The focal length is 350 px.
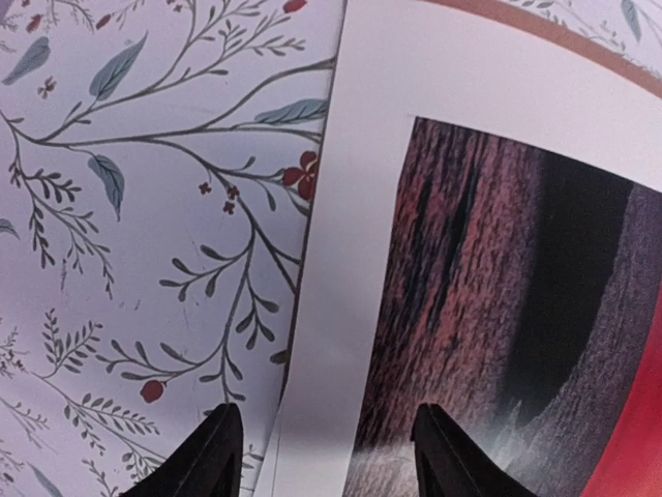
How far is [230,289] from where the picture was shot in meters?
0.110

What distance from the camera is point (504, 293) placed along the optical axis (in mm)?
110

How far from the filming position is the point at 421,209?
0.361 feet

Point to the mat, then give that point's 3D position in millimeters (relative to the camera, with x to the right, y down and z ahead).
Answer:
(341, 259), at (4, 5, 110)

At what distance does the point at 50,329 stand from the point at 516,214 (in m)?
0.182

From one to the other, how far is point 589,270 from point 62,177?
0.207 meters

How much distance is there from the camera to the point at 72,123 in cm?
11.0

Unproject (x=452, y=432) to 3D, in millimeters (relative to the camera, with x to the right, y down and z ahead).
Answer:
(30, 46, 74)

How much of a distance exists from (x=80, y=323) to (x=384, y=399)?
4.51 inches

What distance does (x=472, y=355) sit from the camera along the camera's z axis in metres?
0.109

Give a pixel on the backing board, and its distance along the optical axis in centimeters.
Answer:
[538, 26], 11.3 centimeters

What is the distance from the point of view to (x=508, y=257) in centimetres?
11.0

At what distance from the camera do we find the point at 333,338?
11.0cm

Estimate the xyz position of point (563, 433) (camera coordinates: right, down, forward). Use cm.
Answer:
(9.7, 7.8, 10.9)

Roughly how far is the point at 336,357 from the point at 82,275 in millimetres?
97

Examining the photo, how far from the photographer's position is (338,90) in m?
0.111
